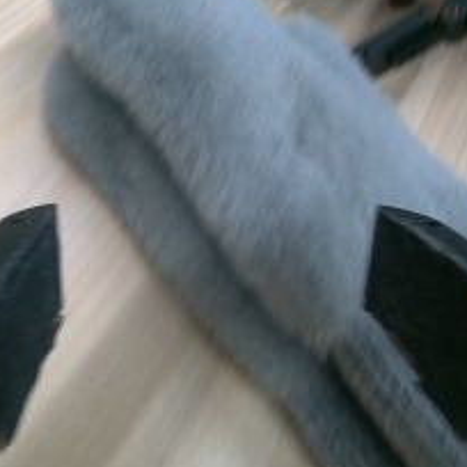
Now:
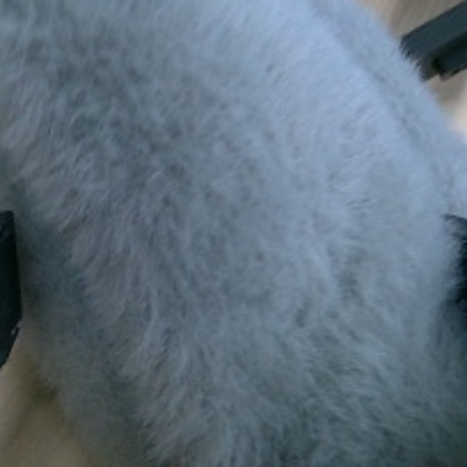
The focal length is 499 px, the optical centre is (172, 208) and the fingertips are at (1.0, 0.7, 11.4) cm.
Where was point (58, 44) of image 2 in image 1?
[149, 46]
